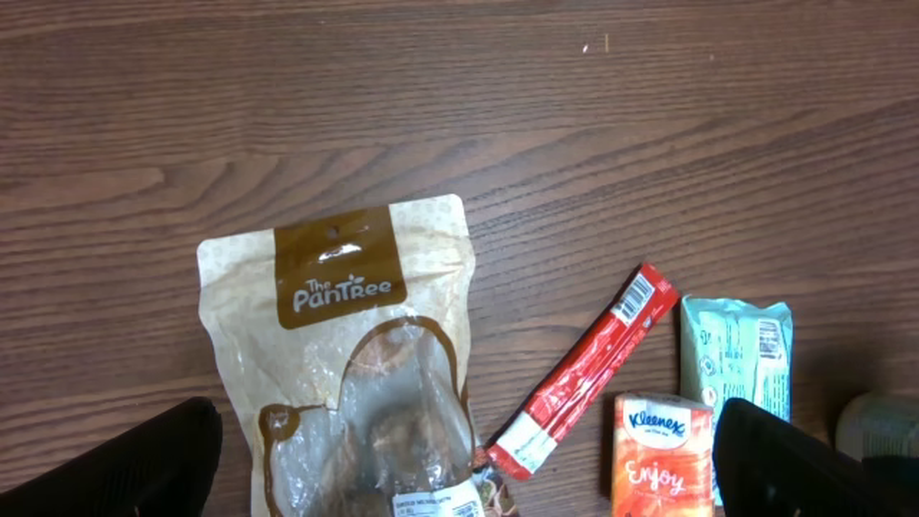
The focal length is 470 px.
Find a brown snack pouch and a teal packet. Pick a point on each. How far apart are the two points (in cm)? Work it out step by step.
Brown snack pouch: at (336, 318), depth ≈ 25.2 cm
Teal packet: at (735, 339), depth ≈ 29.6 cm
Offset in the image plane ≈ 24.3 cm
Depth offset = 29.6 - 25.2 = 4.4 cm
Total distance = √(offset in the image plane² + depth offset²) = √(24.3² + 4.4²) = 24.7 cm
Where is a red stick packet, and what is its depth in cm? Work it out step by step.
Pixel: (560, 401)
Edge pixels: (503, 468), (663, 277)
Span in the image = √((663 - 503)² + (468 - 277)²) = 249 px
Real span ≈ 15.7 cm
Distance from the camera = focal length · real span / span in the image = 470 · 15.7 / 249 = 29.6 cm
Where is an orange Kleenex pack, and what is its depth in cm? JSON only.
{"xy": [662, 440], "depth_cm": 26.7}
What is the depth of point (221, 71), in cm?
28.1
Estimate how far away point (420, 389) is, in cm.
26.5
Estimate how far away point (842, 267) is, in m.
0.34
